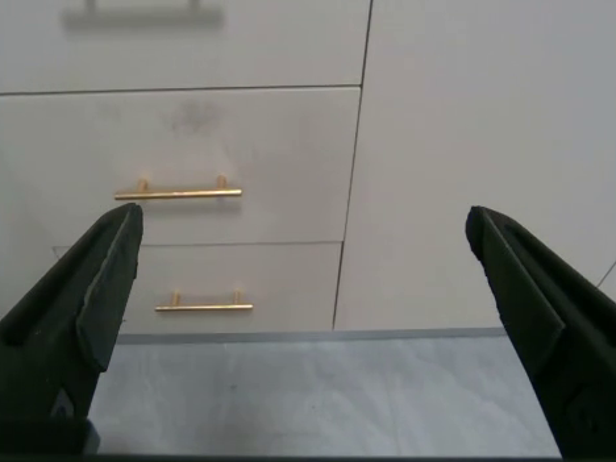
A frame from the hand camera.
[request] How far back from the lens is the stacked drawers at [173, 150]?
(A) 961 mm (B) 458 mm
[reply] B
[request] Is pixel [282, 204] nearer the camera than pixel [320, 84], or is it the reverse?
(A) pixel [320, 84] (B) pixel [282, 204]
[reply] A
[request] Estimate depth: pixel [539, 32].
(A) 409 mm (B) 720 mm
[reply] A
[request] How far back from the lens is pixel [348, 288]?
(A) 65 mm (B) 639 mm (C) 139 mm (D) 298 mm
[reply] B
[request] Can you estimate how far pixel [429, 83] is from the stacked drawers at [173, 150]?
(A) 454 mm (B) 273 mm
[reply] B
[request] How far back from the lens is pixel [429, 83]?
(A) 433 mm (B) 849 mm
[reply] A
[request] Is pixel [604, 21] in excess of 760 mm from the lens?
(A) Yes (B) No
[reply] B
